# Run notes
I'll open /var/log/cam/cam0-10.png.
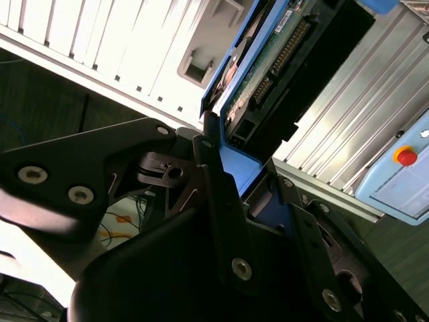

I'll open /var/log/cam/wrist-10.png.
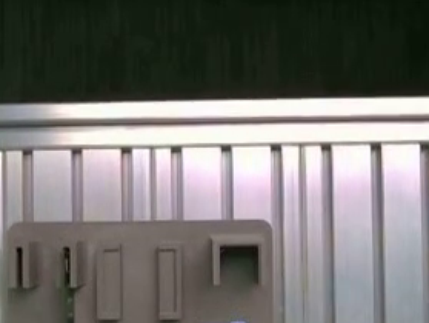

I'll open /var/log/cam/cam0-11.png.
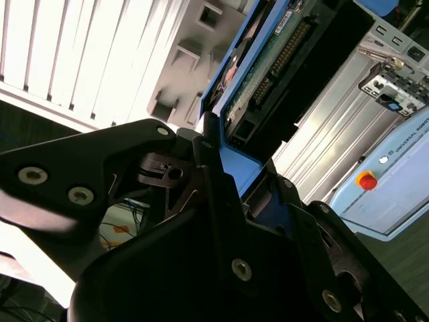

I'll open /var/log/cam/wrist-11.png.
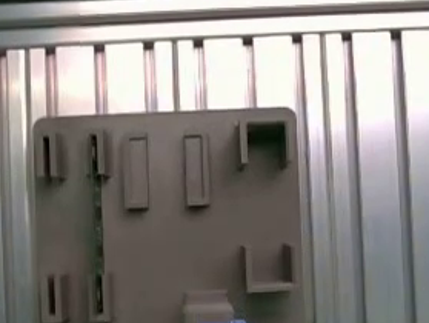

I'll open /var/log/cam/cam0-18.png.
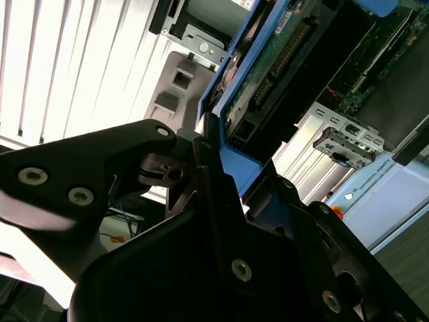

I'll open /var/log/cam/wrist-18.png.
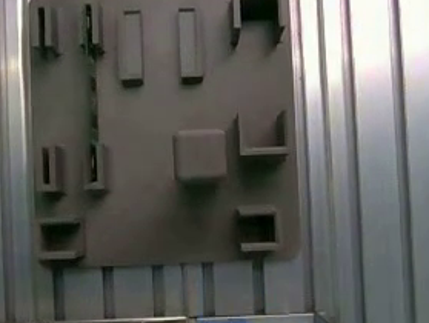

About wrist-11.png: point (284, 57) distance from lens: 0.5 m.
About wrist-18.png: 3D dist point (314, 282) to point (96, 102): 0.2 m.
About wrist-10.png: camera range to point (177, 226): 0.5 m.
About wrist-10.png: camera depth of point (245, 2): 1.3 m.
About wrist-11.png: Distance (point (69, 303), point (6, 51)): 0.2 m.
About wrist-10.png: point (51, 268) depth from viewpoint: 0.5 m.
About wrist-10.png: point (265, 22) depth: 1.3 m.
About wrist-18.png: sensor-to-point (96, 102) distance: 0.5 m.
